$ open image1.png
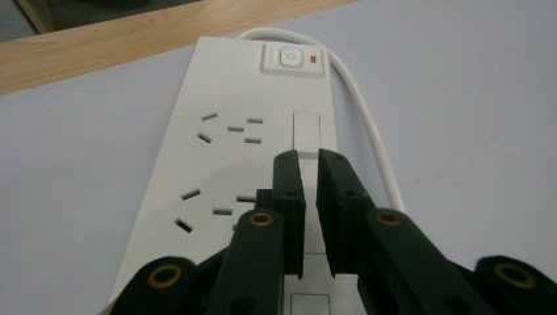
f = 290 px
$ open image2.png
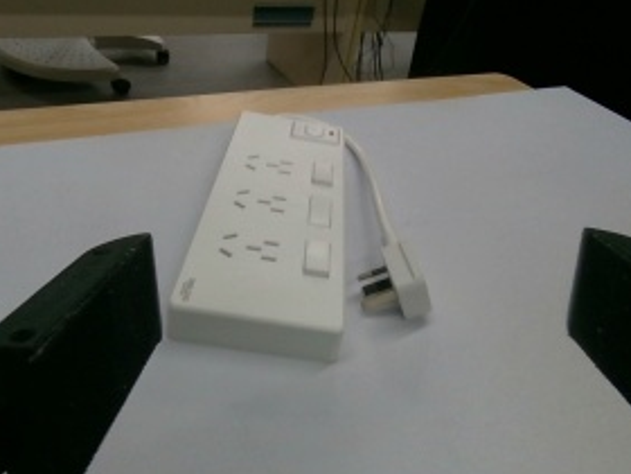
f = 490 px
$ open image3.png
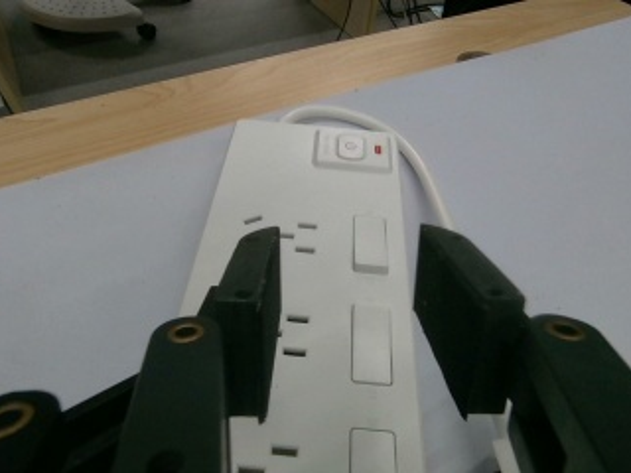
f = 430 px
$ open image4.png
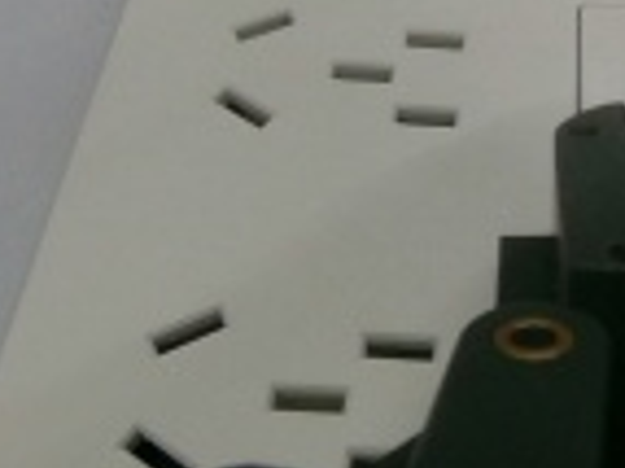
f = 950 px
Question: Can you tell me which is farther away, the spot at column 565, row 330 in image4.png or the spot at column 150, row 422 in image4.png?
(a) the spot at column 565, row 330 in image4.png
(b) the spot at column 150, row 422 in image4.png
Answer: (b) the spot at column 150, row 422 in image4.png

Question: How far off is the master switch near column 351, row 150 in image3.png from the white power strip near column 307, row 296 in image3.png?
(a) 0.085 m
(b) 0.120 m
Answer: (a) 0.085 m

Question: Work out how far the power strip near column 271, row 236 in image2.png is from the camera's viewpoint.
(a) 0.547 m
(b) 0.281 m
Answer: (b) 0.281 m

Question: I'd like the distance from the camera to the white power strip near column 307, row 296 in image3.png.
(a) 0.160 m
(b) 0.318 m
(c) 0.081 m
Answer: (a) 0.160 m

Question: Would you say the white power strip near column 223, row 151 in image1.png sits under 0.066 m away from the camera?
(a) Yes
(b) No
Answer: (b) No

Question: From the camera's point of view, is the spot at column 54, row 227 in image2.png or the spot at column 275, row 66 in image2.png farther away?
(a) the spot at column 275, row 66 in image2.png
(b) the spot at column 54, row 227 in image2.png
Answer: (a) the spot at column 275, row 66 in image2.png

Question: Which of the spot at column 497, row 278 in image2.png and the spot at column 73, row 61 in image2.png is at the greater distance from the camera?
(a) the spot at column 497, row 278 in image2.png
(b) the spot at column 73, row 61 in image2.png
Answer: (b) the spot at column 73, row 61 in image2.png

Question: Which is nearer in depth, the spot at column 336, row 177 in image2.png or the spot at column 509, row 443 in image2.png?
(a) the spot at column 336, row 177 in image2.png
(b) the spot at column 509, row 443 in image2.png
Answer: (b) the spot at column 509, row 443 in image2.png

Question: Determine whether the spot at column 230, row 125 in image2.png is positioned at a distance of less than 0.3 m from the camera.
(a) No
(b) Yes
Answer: (a) No

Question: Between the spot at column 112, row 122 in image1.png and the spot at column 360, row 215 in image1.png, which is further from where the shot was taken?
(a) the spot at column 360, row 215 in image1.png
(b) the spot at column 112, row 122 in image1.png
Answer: (b) the spot at column 112, row 122 in image1.png

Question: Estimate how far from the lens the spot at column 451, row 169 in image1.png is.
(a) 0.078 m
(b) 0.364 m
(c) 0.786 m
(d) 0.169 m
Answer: (d) 0.169 m

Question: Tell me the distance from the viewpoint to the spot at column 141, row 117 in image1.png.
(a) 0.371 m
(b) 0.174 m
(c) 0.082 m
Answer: (b) 0.174 m

